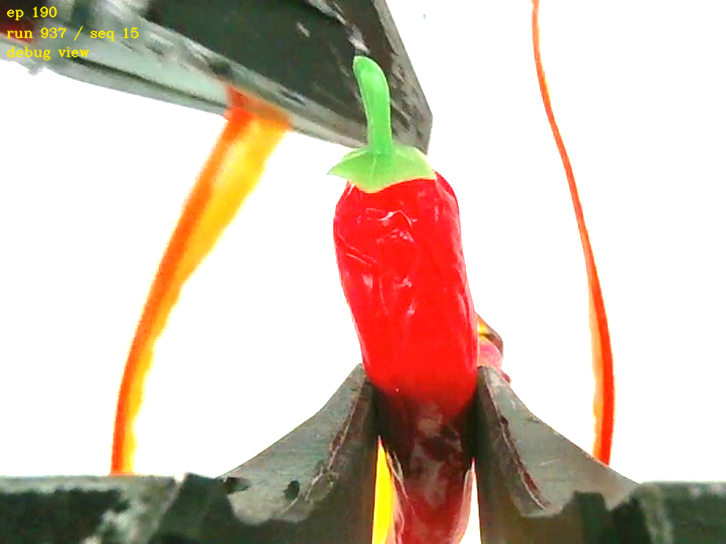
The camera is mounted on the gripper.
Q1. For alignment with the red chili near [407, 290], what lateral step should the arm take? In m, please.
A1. Probably 0.004 m to the left.

